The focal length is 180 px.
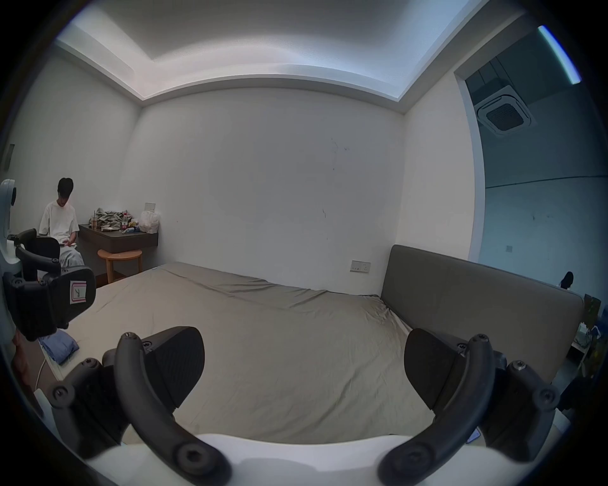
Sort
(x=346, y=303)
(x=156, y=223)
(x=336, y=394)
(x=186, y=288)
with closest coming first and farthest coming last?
1. (x=336, y=394)
2. (x=186, y=288)
3. (x=346, y=303)
4. (x=156, y=223)

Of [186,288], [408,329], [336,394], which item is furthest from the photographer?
[186,288]

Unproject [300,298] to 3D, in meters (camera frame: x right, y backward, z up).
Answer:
(-0.029, -1.266, -0.400)

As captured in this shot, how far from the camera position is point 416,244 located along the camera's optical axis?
1.18 meters

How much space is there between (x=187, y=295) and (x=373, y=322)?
119.6 cm

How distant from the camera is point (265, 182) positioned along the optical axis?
56.79 inches

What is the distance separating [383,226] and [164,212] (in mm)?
2127

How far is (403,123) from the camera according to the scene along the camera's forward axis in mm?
1402

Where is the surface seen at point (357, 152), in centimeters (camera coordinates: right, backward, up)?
(48.2, -142.9, 81.9)

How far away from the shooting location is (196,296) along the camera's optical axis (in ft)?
3.15

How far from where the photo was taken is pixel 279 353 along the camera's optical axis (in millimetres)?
651

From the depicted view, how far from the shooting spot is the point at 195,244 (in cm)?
148.7

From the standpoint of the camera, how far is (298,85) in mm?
1312

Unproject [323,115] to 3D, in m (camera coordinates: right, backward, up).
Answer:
(0.177, -1.392, 1.189)

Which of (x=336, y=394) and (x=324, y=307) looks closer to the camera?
(x=336, y=394)

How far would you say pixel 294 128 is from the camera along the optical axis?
140.1 cm

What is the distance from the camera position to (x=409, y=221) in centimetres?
131.2

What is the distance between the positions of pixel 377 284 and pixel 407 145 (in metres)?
1.37

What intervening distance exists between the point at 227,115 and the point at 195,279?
5.081 ft

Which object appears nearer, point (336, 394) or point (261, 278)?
point (336, 394)

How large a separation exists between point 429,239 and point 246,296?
1299mm

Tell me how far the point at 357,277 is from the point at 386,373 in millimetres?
1000

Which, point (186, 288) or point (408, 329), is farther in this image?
point (186, 288)
